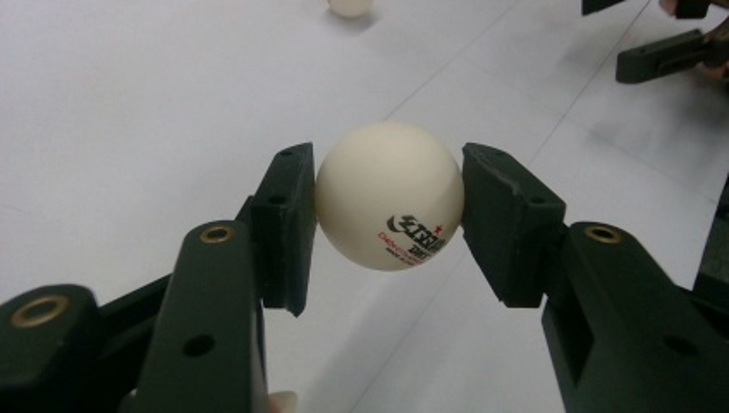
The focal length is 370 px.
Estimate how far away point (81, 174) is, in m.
0.205
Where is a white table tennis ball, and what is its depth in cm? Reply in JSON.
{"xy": [389, 195], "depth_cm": 8.9}
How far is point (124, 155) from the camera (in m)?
0.214
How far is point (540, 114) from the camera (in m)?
0.267
